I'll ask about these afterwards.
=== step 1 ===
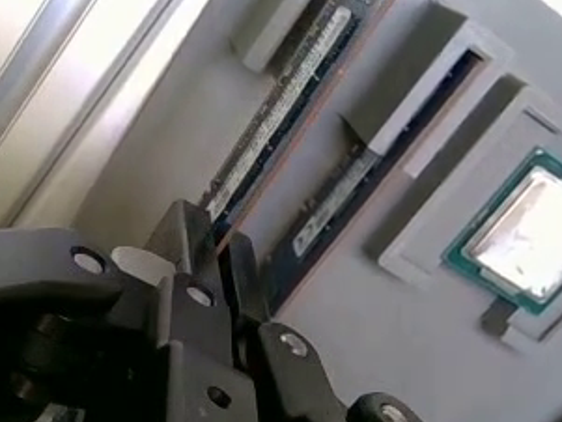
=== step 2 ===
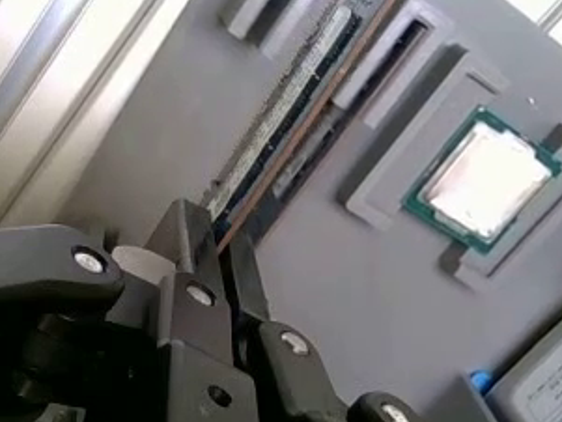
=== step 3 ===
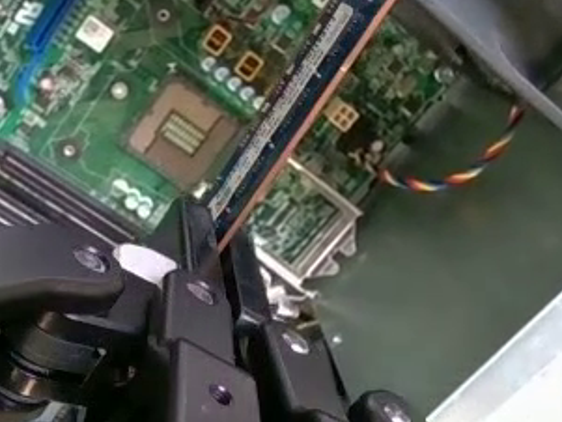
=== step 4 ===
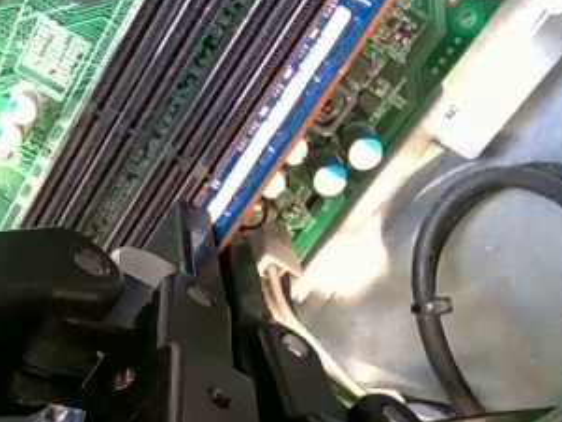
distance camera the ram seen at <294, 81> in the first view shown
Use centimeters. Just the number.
15.2
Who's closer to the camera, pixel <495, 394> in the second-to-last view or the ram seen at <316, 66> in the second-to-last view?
ram seen at <316, 66> in the second-to-last view
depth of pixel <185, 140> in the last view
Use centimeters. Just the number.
17.0
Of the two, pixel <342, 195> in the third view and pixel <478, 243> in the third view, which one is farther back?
pixel <342, 195> in the third view
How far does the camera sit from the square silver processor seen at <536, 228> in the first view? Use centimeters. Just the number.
20.8
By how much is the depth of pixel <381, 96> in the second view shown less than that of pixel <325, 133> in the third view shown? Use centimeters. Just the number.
13.1
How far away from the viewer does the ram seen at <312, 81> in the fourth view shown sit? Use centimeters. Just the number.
15.4
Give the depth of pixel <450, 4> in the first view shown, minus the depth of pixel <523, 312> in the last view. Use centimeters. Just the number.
-3.1
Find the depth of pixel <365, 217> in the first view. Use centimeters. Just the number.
21.0
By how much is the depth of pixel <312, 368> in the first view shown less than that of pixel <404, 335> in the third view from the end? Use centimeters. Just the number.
15.2
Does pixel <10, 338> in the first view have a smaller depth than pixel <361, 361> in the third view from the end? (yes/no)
yes
